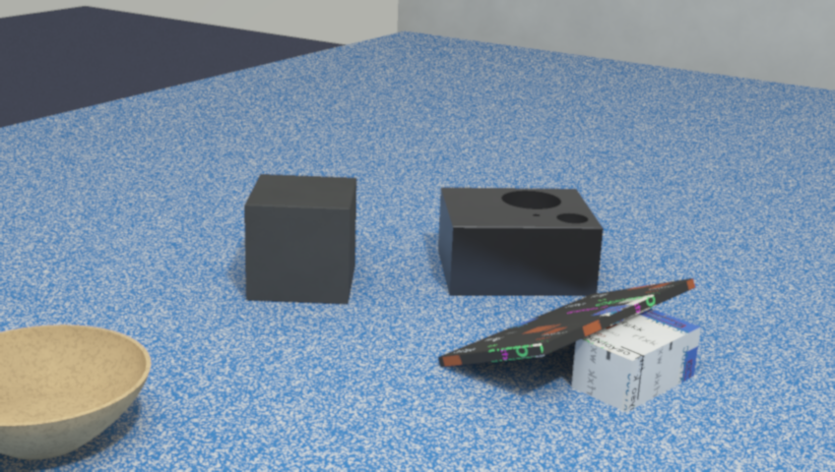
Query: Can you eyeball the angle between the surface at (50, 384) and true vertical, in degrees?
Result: around 47 deg
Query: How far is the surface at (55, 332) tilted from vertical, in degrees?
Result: around 20 deg
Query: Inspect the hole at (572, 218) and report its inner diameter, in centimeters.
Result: around 1.9 centimeters
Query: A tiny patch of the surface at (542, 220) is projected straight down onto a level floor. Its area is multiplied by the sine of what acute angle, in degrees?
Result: around 89 deg
